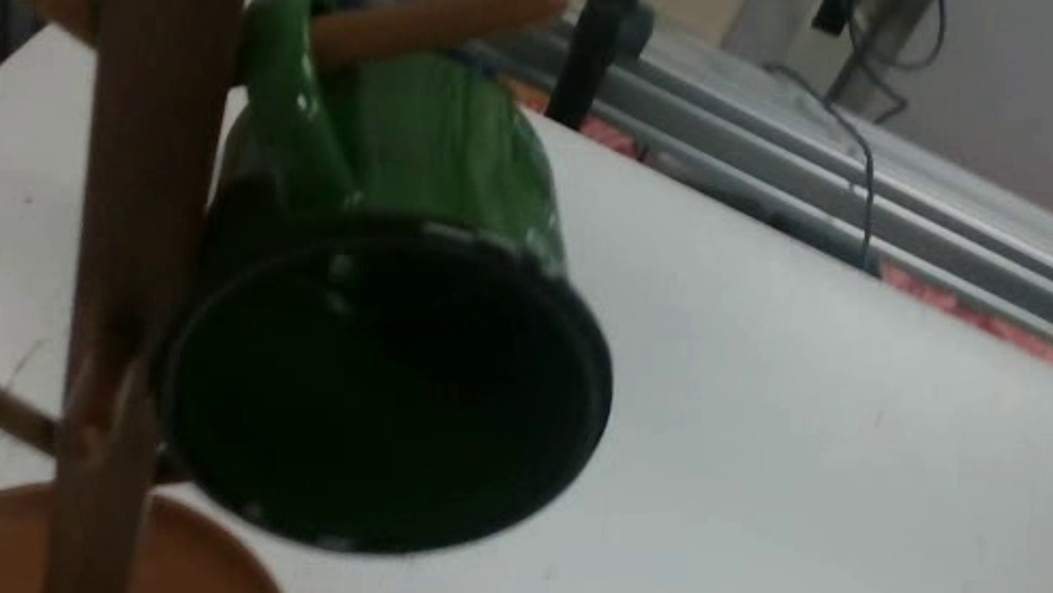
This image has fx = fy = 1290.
Input: For a 1.3 inches opening, is the dark green mug narrow enough? Write 1 for yes and 0 for no.
Output: 0
